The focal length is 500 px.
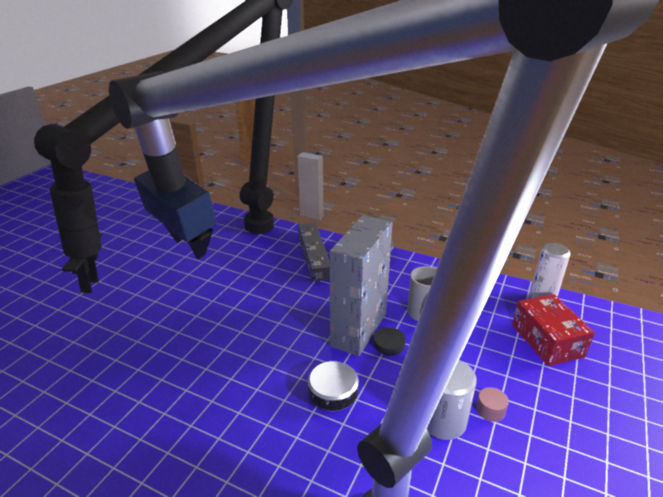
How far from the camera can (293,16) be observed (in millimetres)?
2437

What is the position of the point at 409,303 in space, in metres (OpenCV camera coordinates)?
(0.158, 0.111, 1.020)

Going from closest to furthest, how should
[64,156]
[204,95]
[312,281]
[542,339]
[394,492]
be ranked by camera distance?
[204,95], [394,492], [64,156], [542,339], [312,281]

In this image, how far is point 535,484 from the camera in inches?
28.44

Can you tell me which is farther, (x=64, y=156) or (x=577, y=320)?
(x=577, y=320)

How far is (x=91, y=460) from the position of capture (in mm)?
757

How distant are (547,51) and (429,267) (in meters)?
0.777

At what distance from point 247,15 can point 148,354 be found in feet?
2.314

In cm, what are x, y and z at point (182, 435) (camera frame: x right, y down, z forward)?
(-23.4, 29.4, 79.3)

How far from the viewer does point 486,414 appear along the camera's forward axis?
0.810 metres

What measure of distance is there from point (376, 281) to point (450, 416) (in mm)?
271

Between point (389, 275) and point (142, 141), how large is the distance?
2.140 ft

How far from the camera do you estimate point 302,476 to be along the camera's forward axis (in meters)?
0.733

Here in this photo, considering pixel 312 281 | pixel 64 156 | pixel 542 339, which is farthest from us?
pixel 312 281

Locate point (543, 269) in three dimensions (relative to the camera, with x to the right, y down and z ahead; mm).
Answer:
(422, 42, 1005)

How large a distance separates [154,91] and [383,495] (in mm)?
541

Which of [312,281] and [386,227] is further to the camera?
[312,281]

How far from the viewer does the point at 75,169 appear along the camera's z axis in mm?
827

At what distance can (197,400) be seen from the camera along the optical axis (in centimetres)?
85.1

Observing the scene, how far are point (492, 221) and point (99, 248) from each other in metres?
0.781

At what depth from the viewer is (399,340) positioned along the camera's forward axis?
0.946 metres

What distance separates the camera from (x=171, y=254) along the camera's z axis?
122.5 cm

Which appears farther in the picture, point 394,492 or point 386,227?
point 386,227
